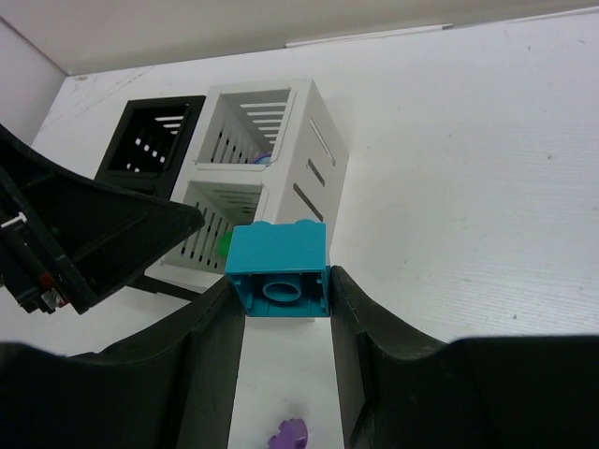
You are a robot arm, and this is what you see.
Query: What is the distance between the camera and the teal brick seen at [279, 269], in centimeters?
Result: 11.9cm
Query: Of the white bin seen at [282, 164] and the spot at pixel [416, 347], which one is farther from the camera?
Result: the white bin seen at [282, 164]
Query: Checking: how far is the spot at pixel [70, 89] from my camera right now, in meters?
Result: 0.720m
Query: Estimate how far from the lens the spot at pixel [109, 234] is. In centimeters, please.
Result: 19.1cm
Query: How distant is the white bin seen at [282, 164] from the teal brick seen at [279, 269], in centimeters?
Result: 18.3cm
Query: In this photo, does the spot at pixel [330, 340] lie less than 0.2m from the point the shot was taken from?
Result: no
